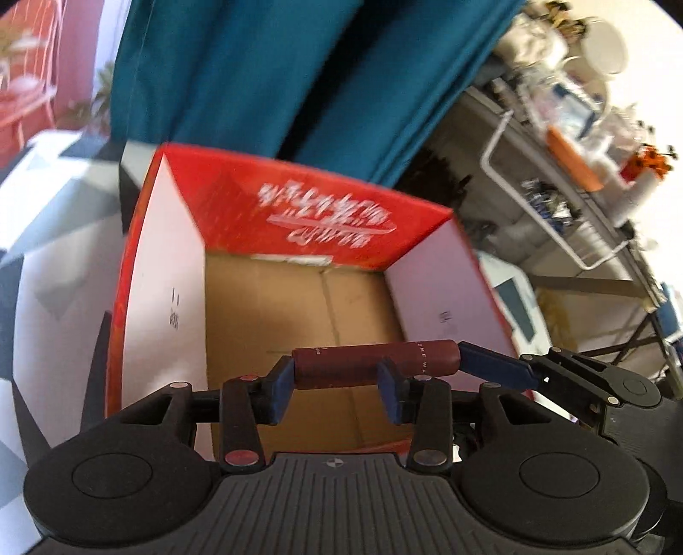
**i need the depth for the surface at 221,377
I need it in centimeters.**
About 24.8 centimeters from the camera.

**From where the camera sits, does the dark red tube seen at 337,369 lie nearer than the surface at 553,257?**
Yes.

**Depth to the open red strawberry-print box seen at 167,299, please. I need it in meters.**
Close to 0.177 meters.

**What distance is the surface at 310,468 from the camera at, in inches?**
2.3 inches.

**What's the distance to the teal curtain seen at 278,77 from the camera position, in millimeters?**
Estimated at 298 millimeters.

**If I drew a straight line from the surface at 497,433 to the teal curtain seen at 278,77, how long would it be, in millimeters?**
They're about 374 millimeters apart.

